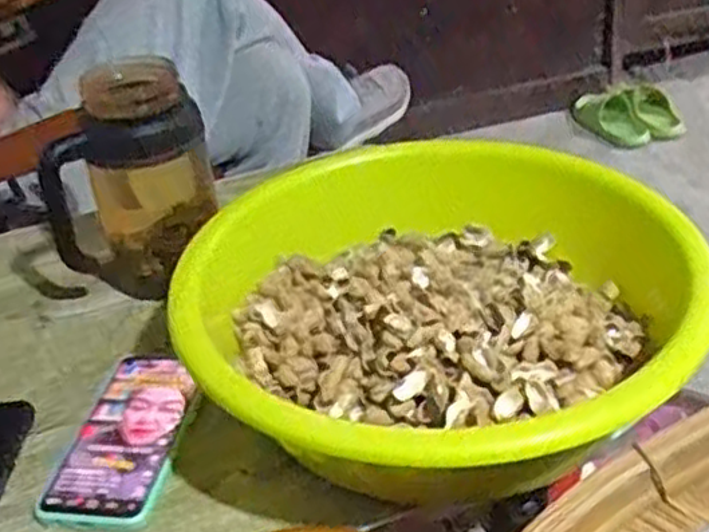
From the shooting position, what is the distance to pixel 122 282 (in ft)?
2.60

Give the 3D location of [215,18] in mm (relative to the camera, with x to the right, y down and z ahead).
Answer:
(-181, -321, 1129)

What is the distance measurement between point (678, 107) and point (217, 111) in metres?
1.38

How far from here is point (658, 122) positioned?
2.04 meters

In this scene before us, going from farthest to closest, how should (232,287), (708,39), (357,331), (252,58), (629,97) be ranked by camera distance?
(708,39), (629,97), (252,58), (232,287), (357,331)

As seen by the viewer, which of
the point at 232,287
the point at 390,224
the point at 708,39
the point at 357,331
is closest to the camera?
the point at 357,331

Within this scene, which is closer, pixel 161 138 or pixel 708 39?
pixel 161 138

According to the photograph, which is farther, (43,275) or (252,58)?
(252,58)

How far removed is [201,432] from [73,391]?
126 mm

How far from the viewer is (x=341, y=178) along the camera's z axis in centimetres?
69.0

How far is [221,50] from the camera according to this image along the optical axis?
1.14 metres

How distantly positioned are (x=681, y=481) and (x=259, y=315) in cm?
29.8

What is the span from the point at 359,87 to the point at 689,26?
1.28m

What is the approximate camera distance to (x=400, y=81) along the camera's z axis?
168.9 cm

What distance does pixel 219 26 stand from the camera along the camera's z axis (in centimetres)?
111.8

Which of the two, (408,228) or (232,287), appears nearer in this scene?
(232,287)

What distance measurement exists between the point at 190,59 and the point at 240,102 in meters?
0.10

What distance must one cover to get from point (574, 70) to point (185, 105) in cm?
175.3

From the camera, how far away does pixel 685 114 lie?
2100 mm

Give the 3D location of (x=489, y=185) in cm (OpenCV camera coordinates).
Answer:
(11.1, -6.6, 71.4)

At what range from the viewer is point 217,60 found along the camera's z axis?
1.13m

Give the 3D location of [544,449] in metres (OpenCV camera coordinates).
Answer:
(0.095, 0.092, 0.438)

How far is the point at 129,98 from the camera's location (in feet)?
2.22
